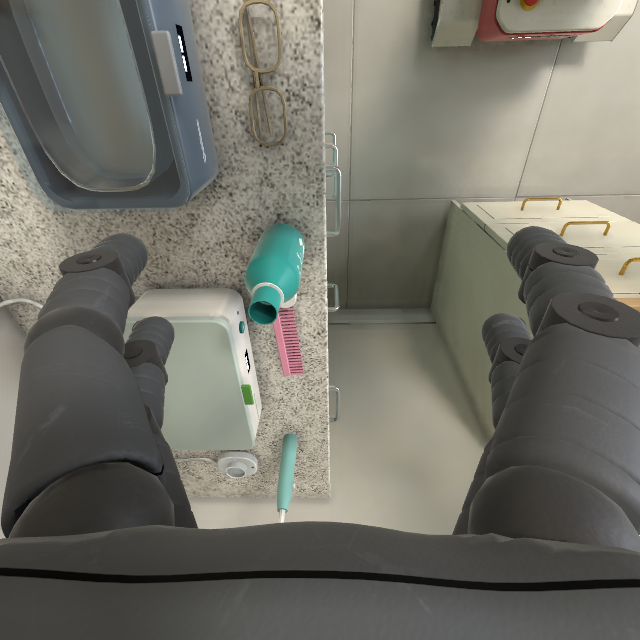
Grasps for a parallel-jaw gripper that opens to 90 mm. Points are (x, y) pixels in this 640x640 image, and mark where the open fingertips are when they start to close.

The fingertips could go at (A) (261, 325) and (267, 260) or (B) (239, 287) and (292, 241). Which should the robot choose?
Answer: A

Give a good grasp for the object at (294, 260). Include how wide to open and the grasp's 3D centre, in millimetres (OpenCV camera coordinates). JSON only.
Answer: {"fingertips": [[239, 285], [296, 299]], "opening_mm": 58, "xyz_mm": [-52, -28, 342]}

